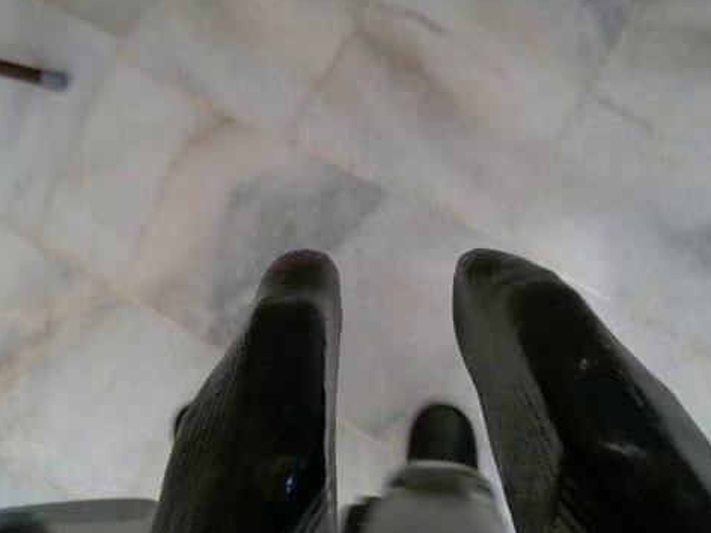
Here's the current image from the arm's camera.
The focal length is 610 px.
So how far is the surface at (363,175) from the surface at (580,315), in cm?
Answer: About 61.9 cm, straight-line.
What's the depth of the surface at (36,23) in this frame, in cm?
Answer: That's 82.2 cm.
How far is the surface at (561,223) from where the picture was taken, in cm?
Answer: Maybe 64.4 cm.
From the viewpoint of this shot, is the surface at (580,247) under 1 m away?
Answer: yes
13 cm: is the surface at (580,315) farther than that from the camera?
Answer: no
